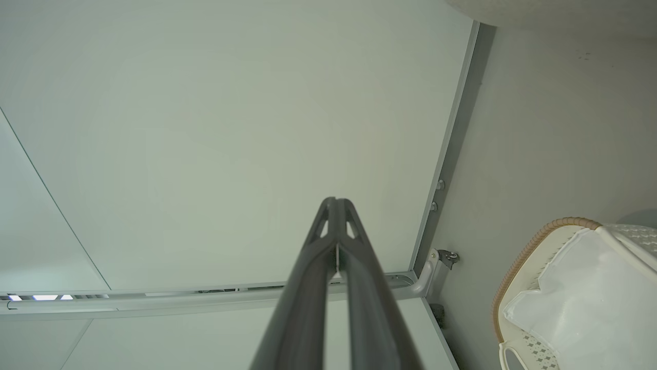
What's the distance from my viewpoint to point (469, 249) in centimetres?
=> 75 cm
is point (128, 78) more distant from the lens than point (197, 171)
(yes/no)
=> no
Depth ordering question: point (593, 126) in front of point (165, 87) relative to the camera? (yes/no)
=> yes
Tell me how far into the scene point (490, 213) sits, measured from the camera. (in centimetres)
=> 67 cm
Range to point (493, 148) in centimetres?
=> 65 cm
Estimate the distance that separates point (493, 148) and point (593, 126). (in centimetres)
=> 24 cm
